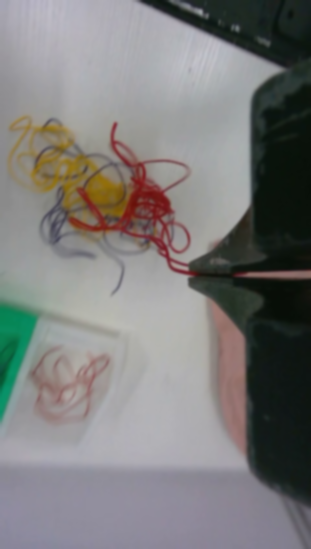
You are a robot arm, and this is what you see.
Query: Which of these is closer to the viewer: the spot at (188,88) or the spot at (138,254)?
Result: Looking at the spot at (188,88) and the spot at (138,254), what sits nearer the lens is the spot at (188,88).
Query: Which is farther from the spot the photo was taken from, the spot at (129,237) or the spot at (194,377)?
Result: Comparing the spot at (194,377) and the spot at (129,237), the more distant object is the spot at (194,377).
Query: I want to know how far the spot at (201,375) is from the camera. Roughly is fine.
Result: The camera is separated from the spot at (201,375) by 479 millimetres.
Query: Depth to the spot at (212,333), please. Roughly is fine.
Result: From the lens, the spot at (212,333) is about 440 millimetres away.
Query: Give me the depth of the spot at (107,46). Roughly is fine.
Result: The spot at (107,46) sits 262 millimetres from the camera.
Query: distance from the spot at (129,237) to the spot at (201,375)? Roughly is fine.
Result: Straight-line distance, the spot at (129,237) to the spot at (201,375): 280 millimetres.
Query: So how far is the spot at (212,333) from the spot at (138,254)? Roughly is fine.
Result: The distance of the spot at (212,333) from the spot at (138,254) is about 180 millimetres.
